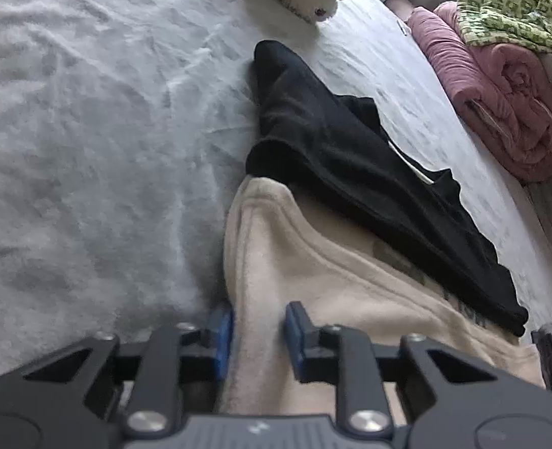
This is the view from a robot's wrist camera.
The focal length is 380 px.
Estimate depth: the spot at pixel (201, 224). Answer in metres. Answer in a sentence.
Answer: It's about 0.168 m away.
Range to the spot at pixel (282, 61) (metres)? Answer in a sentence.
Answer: It's about 0.256 m away.
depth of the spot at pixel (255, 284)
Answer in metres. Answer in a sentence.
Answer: The camera is 0.153 m from the spot at pixel (255, 284).
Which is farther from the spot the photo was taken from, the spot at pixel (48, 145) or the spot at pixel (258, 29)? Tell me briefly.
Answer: the spot at pixel (258, 29)
